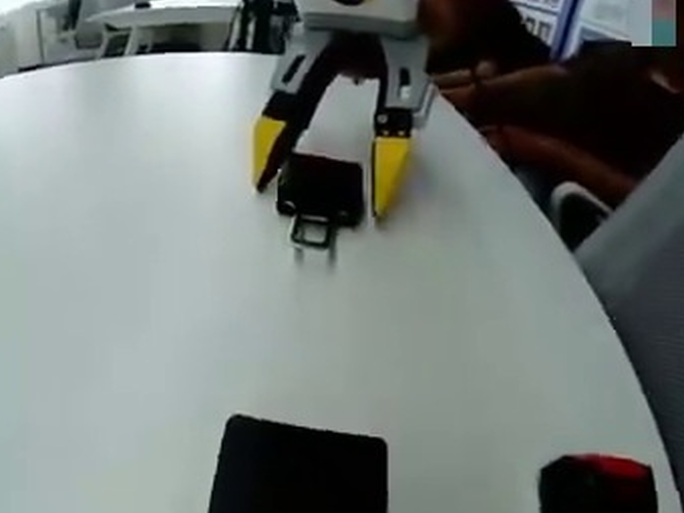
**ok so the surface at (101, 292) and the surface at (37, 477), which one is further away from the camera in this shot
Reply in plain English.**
Comparing how far the surface at (101, 292) and the surface at (37, 477) are from the camera, the farther is the surface at (101, 292).

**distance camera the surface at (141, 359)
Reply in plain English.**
The distance between the lens and the surface at (141, 359) is 15.7 cm.

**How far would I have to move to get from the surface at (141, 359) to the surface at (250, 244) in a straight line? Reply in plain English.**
Measured point to point, the surface at (141, 359) and the surface at (250, 244) are 9.1 cm apart.

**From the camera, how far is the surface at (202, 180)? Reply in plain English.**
The surface at (202, 180) is at a depth of 27.7 cm.

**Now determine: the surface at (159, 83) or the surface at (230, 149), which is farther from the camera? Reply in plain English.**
Comparing how far the surface at (159, 83) and the surface at (230, 149) are from the camera, the farther is the surface at (159, 83).

